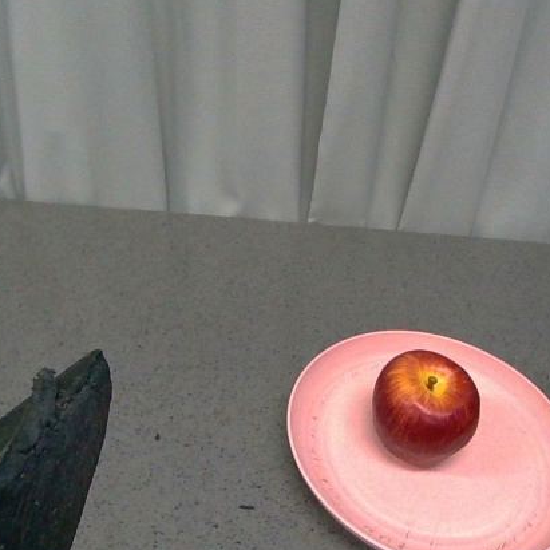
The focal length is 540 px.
In the real scene, the apple located at [427, 402] and the plate located at [495, 509] are separated by 0.096 m, point to point.
The breadth of the apple located at [427, 402] is about 0.077 m.
As far as I can tell, the plate located at [495, 509] is 0.386 m from the camera.
